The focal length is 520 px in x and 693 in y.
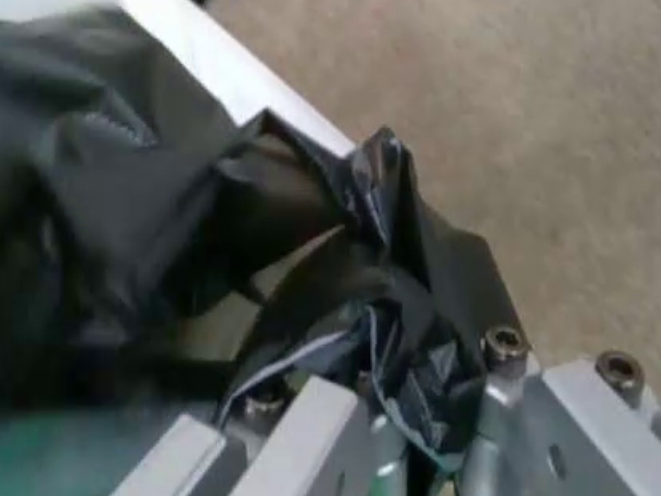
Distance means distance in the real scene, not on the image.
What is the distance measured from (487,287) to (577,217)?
9.85 inches

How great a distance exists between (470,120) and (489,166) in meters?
0.030

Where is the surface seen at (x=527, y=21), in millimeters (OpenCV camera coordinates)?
(138, -119, 354)

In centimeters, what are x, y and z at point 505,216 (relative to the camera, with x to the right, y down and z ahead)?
(12.0, -1.6, 35.2)

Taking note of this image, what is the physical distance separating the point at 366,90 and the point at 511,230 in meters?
0.145

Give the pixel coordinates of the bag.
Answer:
[74, 201]

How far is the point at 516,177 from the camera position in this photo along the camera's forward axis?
0.350 m

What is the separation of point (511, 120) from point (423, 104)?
0.067 metres

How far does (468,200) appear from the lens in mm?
366

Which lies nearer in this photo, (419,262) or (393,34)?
(419,262)

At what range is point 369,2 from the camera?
0.419 metres

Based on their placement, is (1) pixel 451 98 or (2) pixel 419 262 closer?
(2) pixel 419 262

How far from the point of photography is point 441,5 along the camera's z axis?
0.388 m

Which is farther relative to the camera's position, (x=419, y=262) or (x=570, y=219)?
(x=570, y=219)

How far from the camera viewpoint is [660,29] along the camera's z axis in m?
0.309

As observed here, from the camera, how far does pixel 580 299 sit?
0.321m

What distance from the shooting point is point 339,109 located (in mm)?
430

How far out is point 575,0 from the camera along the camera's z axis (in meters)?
0.337
